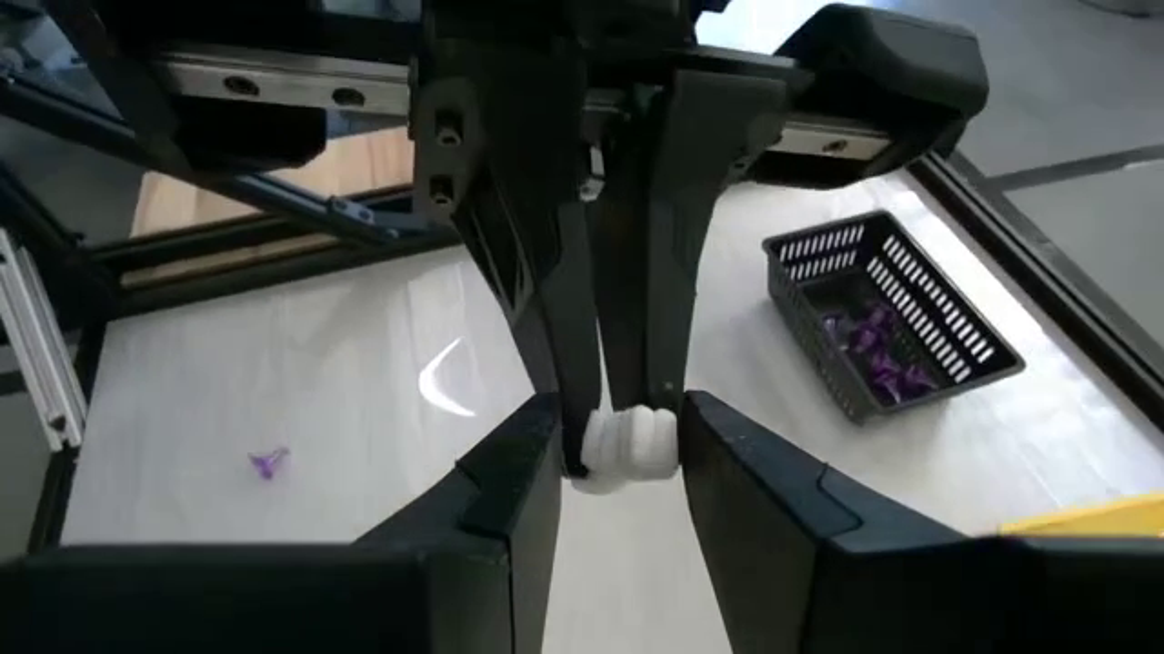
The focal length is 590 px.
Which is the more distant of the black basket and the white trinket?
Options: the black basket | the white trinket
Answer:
the black basket
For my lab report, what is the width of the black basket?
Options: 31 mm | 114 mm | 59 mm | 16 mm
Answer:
114 mm
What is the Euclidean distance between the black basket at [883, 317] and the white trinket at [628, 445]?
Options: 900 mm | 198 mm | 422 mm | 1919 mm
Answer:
422 mm
